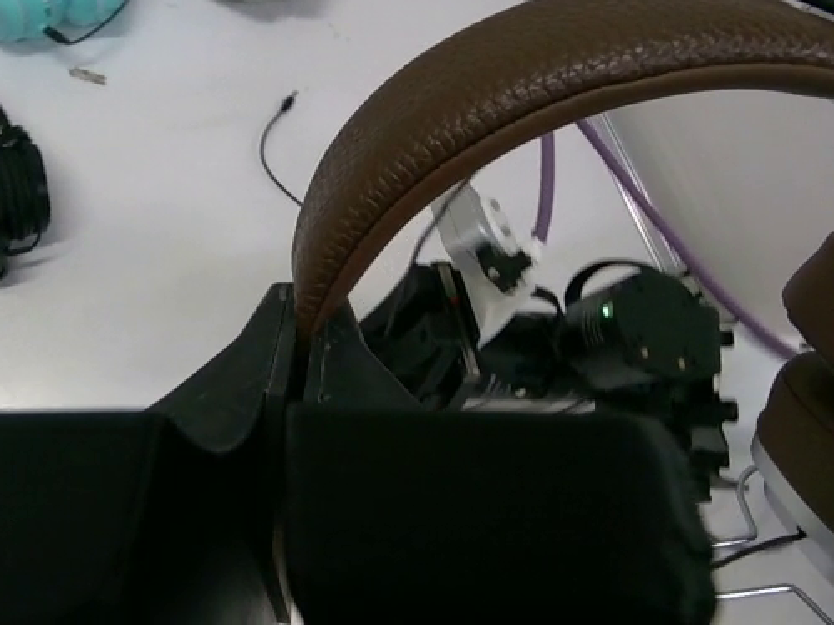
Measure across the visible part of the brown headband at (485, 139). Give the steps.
True size ~ 8.1 cm
Edges: (300, 217), (795, 10)
Size in the image = sqrt((795 - 300)**2 + (217 - 10)**2) = 537 px
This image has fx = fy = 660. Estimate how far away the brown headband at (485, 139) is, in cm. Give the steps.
Depth = focal length * true size / size in the image = 660 * 8.1 / 537 = 10.0 cm
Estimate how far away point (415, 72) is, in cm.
10.6
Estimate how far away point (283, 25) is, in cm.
66.6
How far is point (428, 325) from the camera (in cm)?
35.8
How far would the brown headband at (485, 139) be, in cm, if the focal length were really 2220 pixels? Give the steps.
Depth = focal length * true size / size in the image = 2220 * 8.1 / 537 = 33.5 cm
